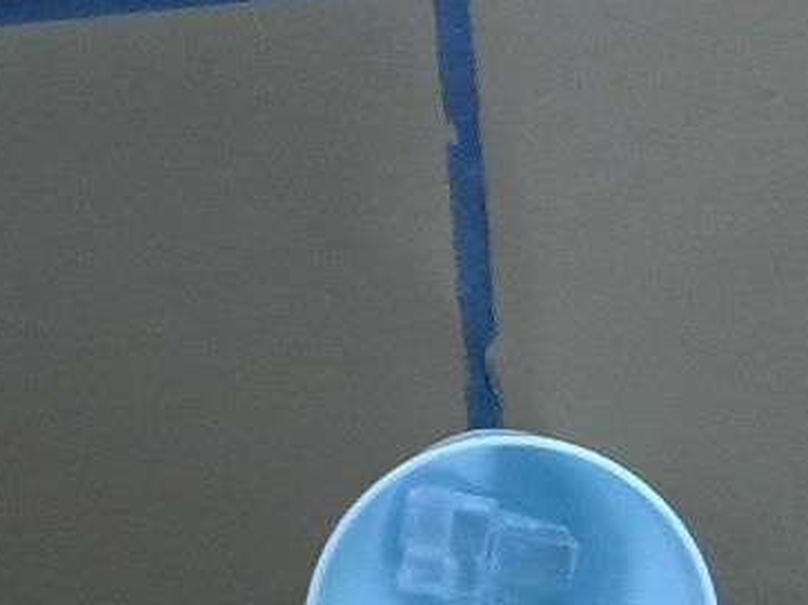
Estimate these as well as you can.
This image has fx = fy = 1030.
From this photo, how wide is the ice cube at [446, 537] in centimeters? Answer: 2.2 cm
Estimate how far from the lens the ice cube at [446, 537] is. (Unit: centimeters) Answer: 25.8 cm
